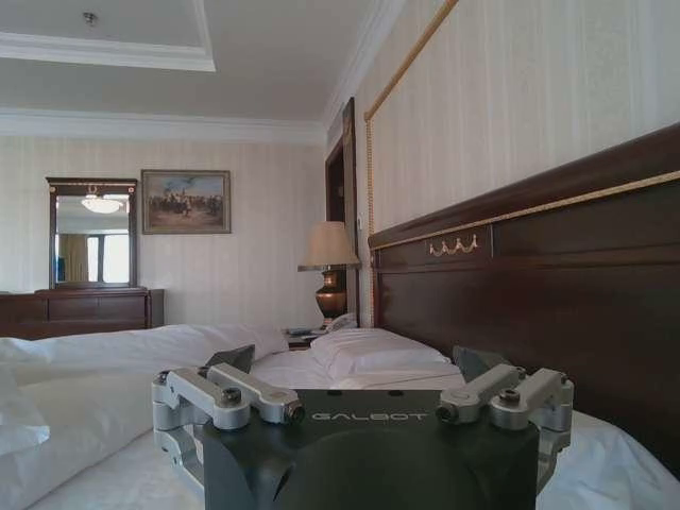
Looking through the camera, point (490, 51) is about 4.2 ft away.
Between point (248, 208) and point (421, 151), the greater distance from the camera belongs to point (248, 208).
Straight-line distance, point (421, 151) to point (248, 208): 8.1 ft.
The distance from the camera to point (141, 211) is 12.4 ft.
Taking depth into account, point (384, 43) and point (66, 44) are 7.1 ft apart.
